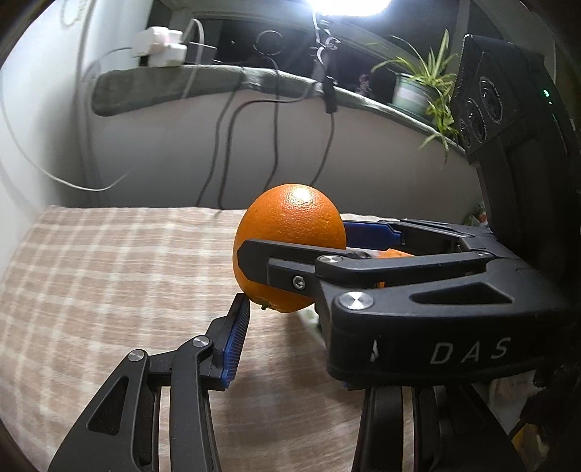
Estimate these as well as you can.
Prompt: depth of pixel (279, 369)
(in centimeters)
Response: 15.7 cm.

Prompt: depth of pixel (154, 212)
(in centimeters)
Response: 25.7 cm.

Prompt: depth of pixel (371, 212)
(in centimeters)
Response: 54.5 cm.

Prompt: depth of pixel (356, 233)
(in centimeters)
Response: 14.5 cm.

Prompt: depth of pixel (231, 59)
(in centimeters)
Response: 32.8 cm.

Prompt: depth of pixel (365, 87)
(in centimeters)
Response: 78.7 cm.

